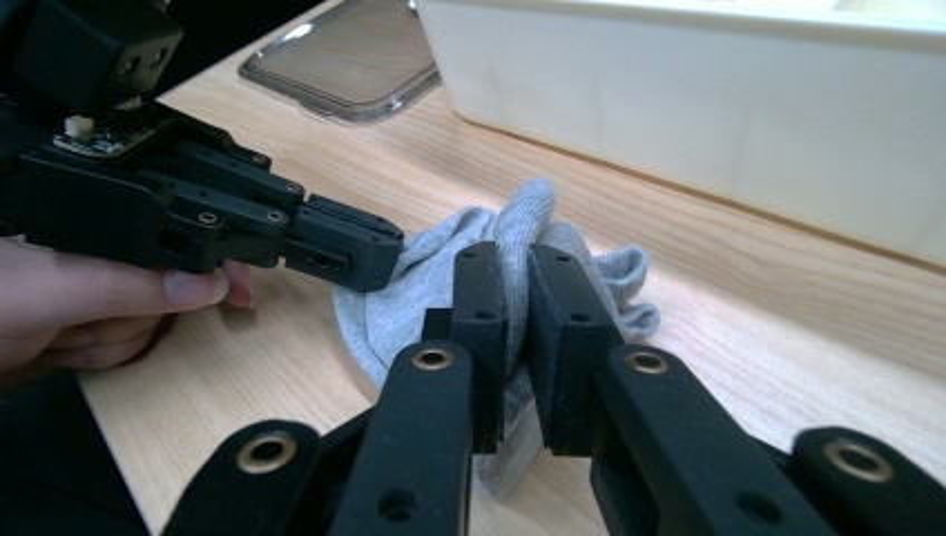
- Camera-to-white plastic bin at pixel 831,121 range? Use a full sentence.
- From where the picture was taken, the white plastic bin at pixel 831,121 is about 141 mm away.
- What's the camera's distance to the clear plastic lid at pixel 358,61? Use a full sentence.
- The range from the camera to the clear plastic lid at pixel 358,61 is 362 mm.
